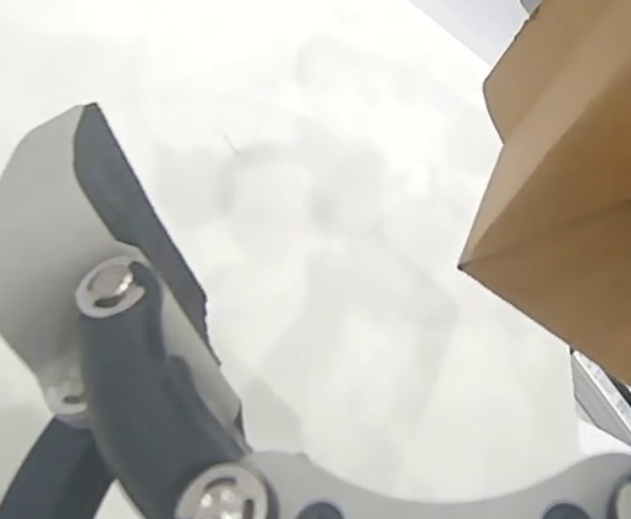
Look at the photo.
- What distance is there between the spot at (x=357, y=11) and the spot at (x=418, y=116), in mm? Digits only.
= 130
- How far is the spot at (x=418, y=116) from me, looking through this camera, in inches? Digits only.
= 20.0
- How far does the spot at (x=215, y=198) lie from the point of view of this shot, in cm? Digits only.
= 35.5
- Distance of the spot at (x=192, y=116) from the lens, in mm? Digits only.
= 375
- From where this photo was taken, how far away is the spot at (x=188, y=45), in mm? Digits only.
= 401
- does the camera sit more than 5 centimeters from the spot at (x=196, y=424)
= yep
